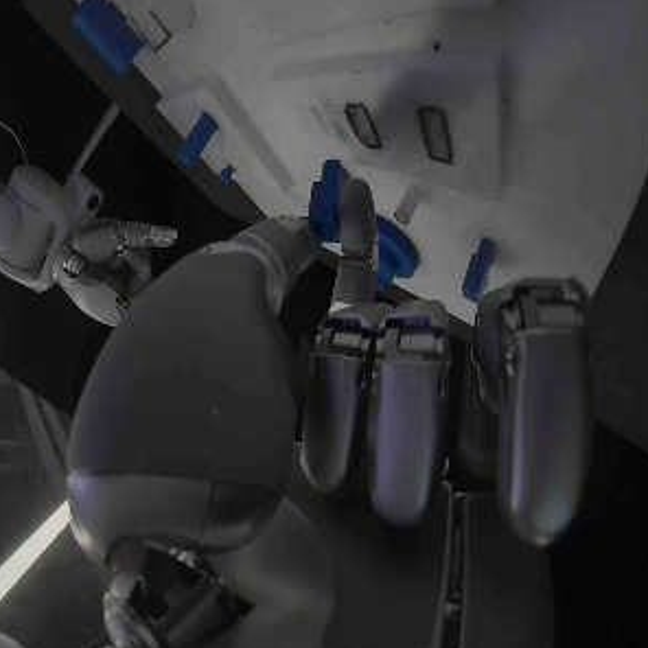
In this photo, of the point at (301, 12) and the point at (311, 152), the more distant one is the point at (311, 152).
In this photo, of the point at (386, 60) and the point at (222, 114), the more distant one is the point at (222, 114).
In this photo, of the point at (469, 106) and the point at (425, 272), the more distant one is the point at (425, 272).
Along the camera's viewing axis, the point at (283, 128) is 0.182 metres out.
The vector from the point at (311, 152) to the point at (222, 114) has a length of 0.073 metres.
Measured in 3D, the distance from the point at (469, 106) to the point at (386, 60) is 0.034 metres.
